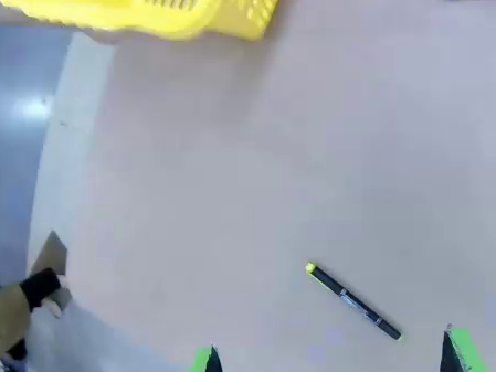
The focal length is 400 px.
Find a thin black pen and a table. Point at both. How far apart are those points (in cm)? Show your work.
Thin black pen: at (352, 301), depth ≈ 42.9 cm
Table: at (285, 156), depth ≈ 42.4 cm
Gap across the image ≈ 17.4 cm
Depth gap = 42.9 − 42.4 = 0.5 cm
Distance = √(gap across the image² + depth gap²) = √(17.4² + 0.5²) = 17.4 cm
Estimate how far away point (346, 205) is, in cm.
42.1
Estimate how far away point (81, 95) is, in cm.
145.3
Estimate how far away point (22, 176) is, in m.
1.64
